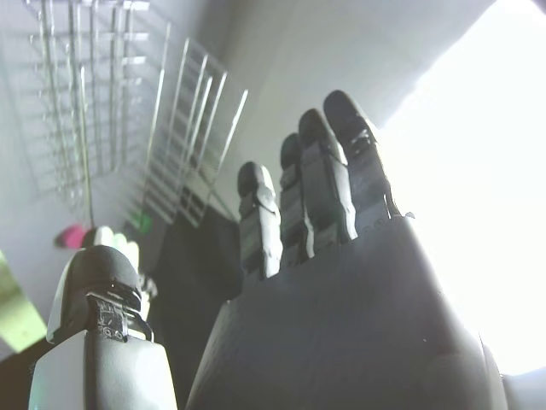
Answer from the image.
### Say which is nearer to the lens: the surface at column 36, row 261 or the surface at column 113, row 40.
surface at column 113, row 40

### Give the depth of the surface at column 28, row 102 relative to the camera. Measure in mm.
249

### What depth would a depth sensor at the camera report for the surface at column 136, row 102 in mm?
337

